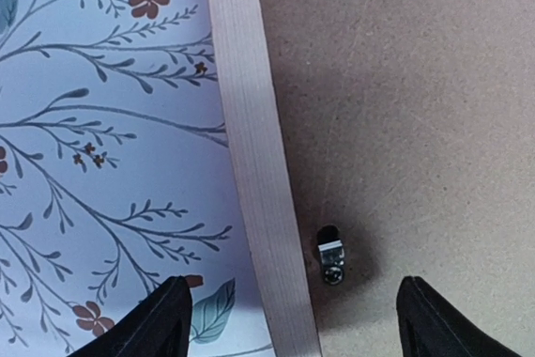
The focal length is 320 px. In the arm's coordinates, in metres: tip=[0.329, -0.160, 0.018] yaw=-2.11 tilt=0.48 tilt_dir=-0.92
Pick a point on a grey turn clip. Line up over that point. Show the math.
Grey turn clip: pixel (330, 248)
Where the gripper would land: (294, 295)
Error right in the image ≈ 0.015 m
Error up in the image ≈ 0.012 m
Image right, in the arm's axes = (cos(yaw), sin(yaw)) = (cos(-2.11), sin(-2.11)) = (-0.513, -0.858)
Image up, in the arm's axes = (-sin(yaw), cos(yaw)) = (0.858, -0.513)
Move = error right · image right + error up · image up = 0.015 · (-0.513, -0.858) + 0.012 · (0.858, -0.513) = (0.003, -0.019) m
Target = tip + move = (0.329, -0.160) + (0.003, -0.019) = (0.332, -0.179) m
Length of the move = √(0.003² + (-0.019)²) = 0.019 m
Already lined up (within 0.02 m)? 0.019 < 0.02, so yes
